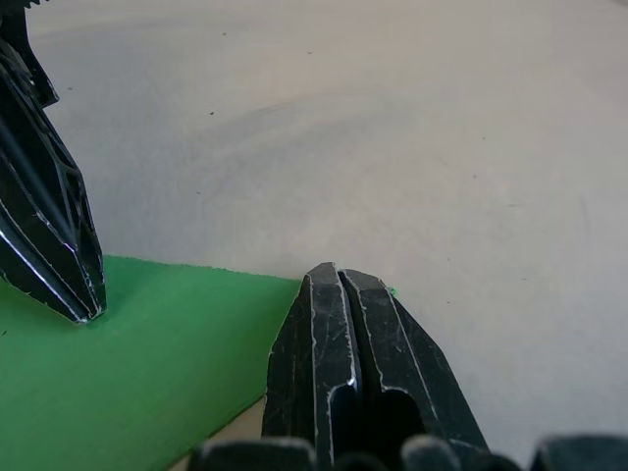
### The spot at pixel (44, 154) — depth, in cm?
~9.3 cm

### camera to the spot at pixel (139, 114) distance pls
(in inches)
~6.3 in

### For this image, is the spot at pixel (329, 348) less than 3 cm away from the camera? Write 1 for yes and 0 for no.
0

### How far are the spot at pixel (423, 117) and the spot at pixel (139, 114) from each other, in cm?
~11.6 cm

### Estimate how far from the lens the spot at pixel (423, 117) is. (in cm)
~15.2 cm

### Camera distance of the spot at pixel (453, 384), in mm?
~61 mm

